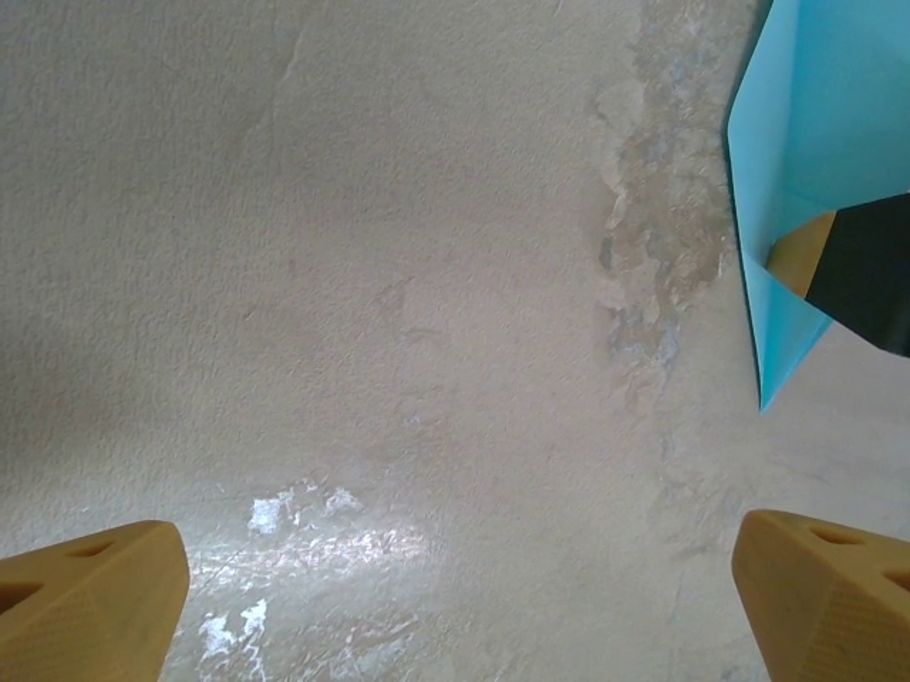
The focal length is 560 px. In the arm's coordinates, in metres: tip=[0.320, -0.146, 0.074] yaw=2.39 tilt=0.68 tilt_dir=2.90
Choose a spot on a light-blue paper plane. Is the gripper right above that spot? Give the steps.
Light-blue paper plane: pixel (819, 114)
Where the gripper would land: (320, 444)
Offset right in the picture ≈ 0.222 m
Offset up in the picture ≈ 0.111 m
Picture right, in the arm's axes = (cos(yaw), sin(yaw)) = (cos(2.39), sin(2.39)) = (-0.731, 0.683)
Picture up, in the arm's axes = (-sin(yaw), cos(yaw)) = (-0.683, -0.731)
Move = offset right × picture right + offset up × picture up = 0.222 × (-0.731, 0.683) + 0.111 × (-0.683, -0.731) = (-0.238, 0.070) m
New position = tip + move = (0.320, -0.146) + (-0.238, 0.070) = (0.082, -0.076) m
Distance to move = √((-0.238)² + 0.070²) = 0.248 m
Lined up (within 0.02 m)? 0.248 ≥ 0.02, so no
